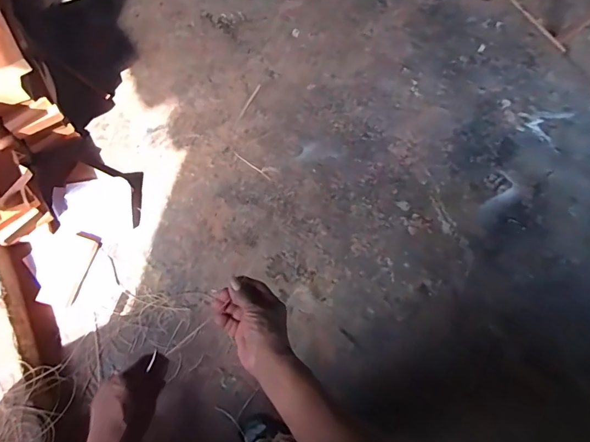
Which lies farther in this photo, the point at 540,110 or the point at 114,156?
the point at 540,110

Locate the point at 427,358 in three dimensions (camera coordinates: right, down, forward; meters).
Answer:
(0.354, 0.372, 1.293)

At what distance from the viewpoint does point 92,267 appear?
1.284 metres

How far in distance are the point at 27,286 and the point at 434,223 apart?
128.7 centimetres

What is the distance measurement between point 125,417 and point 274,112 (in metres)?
1.176

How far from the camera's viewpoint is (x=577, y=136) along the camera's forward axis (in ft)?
5.209

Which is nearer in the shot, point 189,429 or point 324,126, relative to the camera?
point 189,429

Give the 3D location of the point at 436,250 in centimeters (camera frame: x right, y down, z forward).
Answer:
(42.6, 8.2, 140.0)

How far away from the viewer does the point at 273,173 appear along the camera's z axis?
1418 millimetres

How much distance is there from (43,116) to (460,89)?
1.431 metres

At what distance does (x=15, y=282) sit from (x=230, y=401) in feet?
2.415

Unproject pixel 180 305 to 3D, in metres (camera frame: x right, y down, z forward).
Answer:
(-0.353, 0.253, 1.284)

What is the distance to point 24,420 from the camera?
1.074 m

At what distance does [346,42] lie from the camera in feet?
5.239

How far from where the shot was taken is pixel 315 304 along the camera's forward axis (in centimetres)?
132.9

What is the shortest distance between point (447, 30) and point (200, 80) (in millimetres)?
970

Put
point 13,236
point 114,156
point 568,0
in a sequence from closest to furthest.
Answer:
point 13,236
point 114,156
point 568,0

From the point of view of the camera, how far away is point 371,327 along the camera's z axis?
131.9 centimetres

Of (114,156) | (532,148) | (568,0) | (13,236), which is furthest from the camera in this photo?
(568,0)

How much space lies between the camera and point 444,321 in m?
1.326

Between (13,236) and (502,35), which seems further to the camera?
(502,35)

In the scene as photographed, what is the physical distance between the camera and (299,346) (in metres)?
1.293

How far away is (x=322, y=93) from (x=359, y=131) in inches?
7.83
